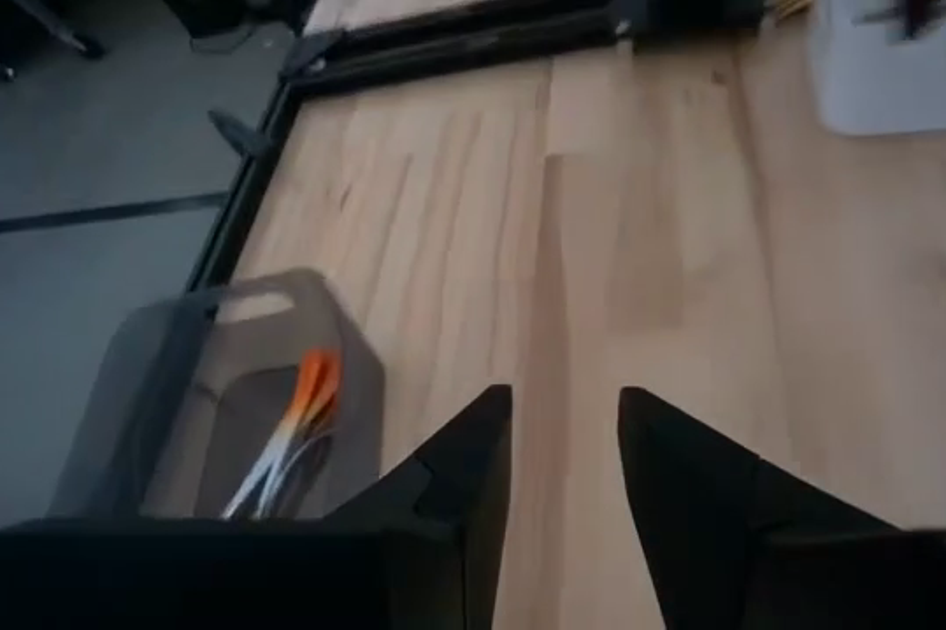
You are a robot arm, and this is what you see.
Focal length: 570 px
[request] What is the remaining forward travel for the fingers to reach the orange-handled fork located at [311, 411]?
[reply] The approach-axis offset between the TCP and the orange-handled fork located at [311, 411] is 0.20 metres.
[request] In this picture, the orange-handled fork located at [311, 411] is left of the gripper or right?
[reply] The orange-handled fork located at [311, 411] is positioned to the gripper's left.
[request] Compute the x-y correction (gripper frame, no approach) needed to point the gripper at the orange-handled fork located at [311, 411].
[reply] The in-plane displacement from the gripper axis to the orange-handled fork located at [311, 411] amounts to 0.14 metres to the left and 0.11 metres down.
